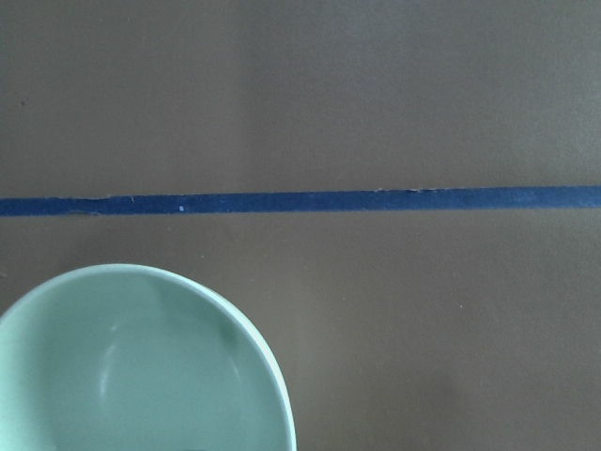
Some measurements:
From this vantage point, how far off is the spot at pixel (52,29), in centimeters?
23.8 centimeters
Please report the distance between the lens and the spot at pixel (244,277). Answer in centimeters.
21.8 centimeters
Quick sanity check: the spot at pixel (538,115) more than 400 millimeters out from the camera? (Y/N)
N
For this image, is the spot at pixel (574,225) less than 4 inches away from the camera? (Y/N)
N
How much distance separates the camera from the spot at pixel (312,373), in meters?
0.211 meters
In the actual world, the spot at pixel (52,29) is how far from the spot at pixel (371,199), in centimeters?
19.7 centimeters
